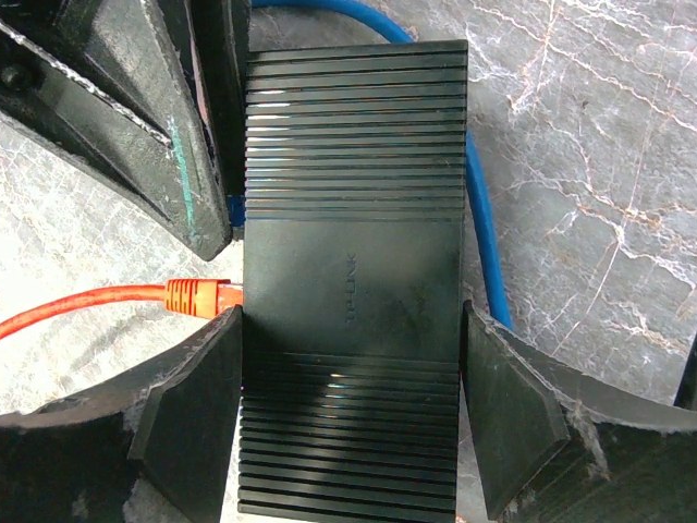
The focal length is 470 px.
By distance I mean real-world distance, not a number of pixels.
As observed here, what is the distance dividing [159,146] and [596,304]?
5.85 inches

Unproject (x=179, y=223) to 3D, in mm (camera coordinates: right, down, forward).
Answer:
(-52, -12, 146)

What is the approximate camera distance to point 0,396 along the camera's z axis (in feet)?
0.744

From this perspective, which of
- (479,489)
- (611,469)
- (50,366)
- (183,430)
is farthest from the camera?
(50,366)

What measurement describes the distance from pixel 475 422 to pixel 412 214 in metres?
0.059

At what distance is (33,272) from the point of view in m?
0.227

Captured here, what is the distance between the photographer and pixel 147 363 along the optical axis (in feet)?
0.322

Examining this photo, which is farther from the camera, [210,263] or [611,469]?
[210,263]

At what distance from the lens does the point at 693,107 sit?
0.155 metres

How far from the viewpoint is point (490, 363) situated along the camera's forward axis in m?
0.111

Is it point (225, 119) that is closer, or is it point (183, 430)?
point (183, 430)

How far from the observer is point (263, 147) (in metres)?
0.142

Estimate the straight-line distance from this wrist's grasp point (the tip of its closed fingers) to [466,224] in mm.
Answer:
56

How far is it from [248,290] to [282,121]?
51mm

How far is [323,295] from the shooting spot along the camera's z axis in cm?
13.8

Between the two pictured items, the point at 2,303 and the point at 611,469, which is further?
the point at 2,303

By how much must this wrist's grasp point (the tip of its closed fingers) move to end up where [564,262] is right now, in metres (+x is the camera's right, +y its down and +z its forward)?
(0.073, -0.017, 0.013)

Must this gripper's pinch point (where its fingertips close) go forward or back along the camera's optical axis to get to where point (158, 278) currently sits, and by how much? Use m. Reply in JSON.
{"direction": "forward", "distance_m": 0.058}

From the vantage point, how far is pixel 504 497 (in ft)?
0.331

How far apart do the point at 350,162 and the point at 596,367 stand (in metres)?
0.107

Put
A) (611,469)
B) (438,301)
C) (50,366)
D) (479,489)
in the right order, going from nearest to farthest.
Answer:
(611,469) < (438,301) < (479,489) < (50,366)

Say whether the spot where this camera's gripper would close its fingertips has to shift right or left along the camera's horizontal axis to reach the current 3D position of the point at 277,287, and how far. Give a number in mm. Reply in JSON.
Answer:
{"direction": "left", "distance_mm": 23}

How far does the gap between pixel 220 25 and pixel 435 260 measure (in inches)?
3.72

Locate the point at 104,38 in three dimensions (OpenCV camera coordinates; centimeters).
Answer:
(-6.6, -6.0, 12.9)

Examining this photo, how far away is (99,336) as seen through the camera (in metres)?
0.214

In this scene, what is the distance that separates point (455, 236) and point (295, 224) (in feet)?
0.153

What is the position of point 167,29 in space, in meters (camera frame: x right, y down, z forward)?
(-0.046, -0.059, 0.121)
